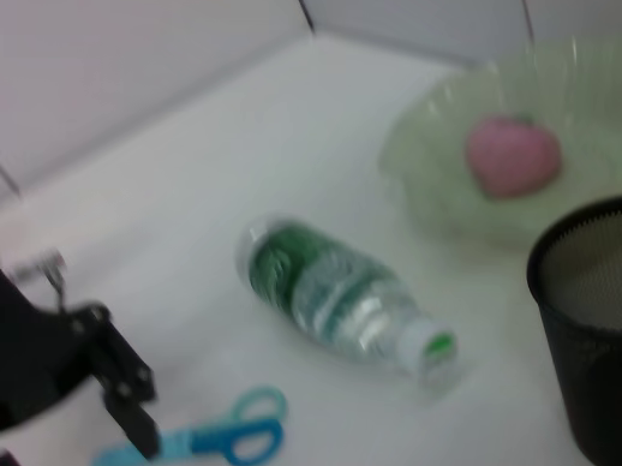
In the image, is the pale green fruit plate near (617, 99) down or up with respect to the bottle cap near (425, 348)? up
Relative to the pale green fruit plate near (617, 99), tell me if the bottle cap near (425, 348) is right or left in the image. left
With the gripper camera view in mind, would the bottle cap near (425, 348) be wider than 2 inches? no
